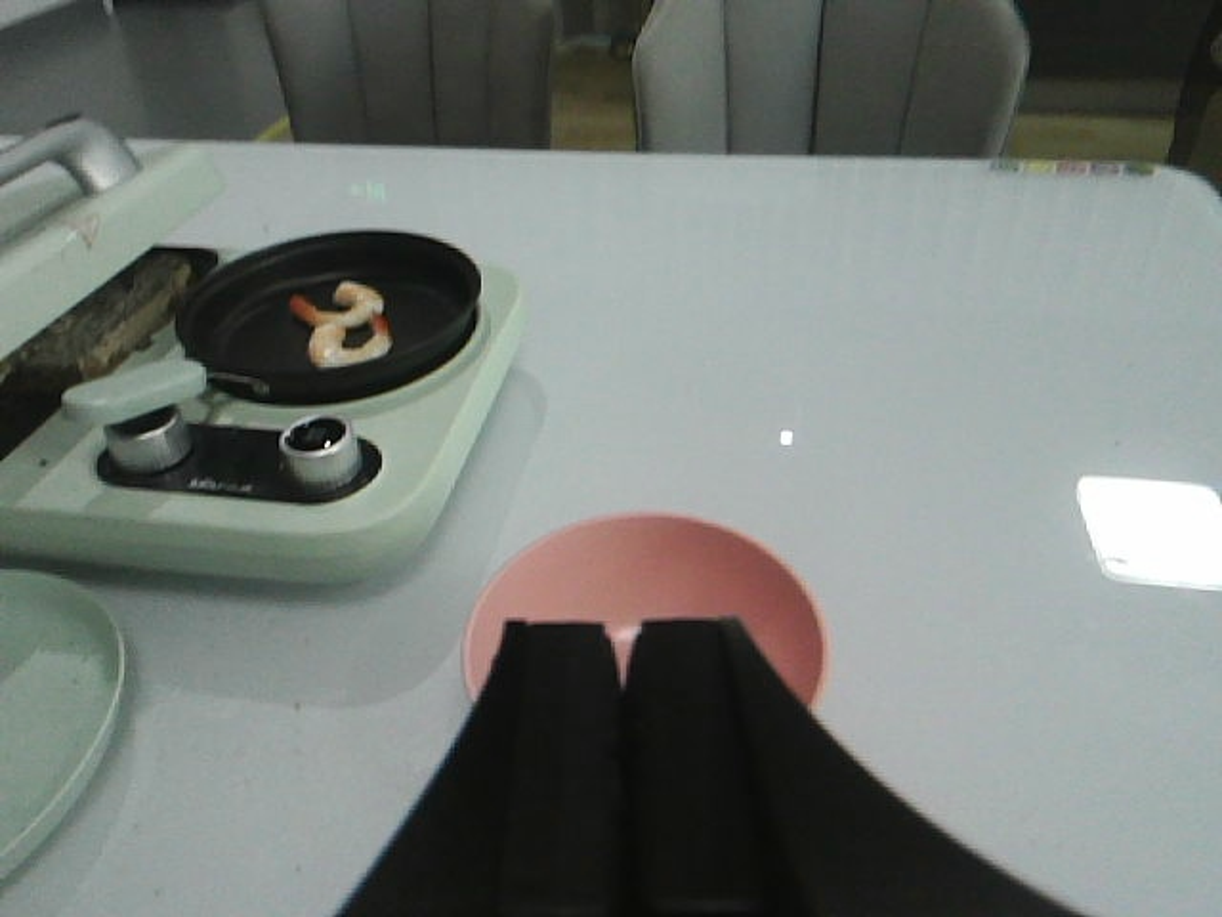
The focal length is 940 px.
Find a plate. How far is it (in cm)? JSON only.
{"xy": [62, 644], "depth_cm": 42.6}
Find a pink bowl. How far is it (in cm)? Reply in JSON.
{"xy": [621, 572], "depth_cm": 41.1}
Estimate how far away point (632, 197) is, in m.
0.83
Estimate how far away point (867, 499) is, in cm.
50.0
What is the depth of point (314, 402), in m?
0.48
